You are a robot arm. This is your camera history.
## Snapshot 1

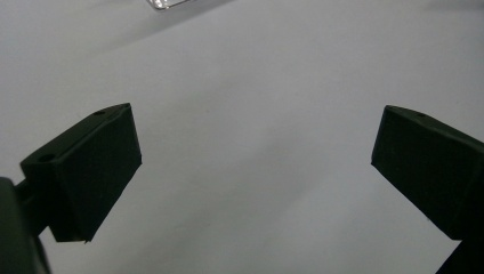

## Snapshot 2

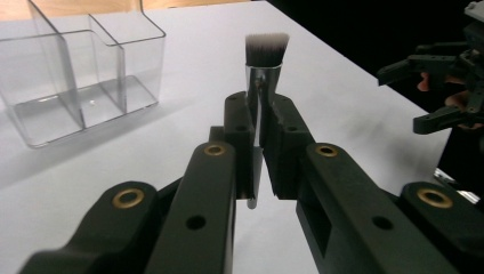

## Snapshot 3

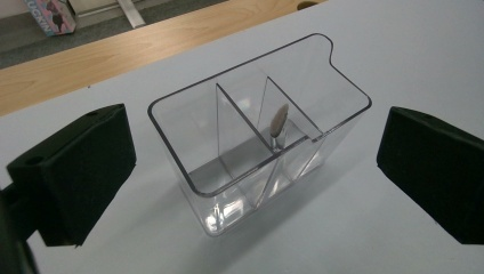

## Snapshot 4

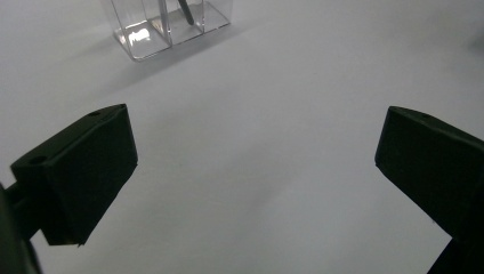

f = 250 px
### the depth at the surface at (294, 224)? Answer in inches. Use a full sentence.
By my estimate, the surface at (294, 224) is 7.2 inches from the camera.

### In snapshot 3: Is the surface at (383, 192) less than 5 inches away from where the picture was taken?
no

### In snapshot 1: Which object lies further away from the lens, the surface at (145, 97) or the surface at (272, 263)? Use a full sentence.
In terms of distance to the camera, between the surface at (145, 97) and the surface at (272, 263) the larger belongs to the surface at (145, 97).

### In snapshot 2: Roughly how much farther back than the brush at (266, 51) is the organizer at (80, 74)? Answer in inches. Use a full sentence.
With the brush at (266, 51) set to zero depth, the organizer at (80, 74) sits at 4.0 inches.

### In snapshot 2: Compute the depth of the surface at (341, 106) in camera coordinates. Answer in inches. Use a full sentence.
The surface at (341, 106) is at a depth of 16.0 inches.

